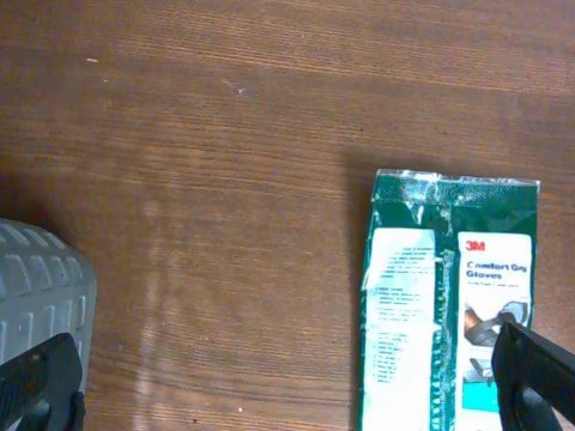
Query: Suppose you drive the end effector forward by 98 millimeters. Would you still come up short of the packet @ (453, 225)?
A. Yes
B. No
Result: A. Yes
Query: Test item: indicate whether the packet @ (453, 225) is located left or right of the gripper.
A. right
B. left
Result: A. right
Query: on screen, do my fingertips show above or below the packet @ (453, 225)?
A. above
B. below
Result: B. below
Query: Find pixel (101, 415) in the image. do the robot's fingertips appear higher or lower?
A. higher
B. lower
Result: A. higher
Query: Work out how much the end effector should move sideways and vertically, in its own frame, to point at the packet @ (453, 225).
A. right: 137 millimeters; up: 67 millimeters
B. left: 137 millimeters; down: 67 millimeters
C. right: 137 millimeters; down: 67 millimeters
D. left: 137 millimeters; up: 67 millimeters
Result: C. right: 137 millimeters; down: 67 millimeters
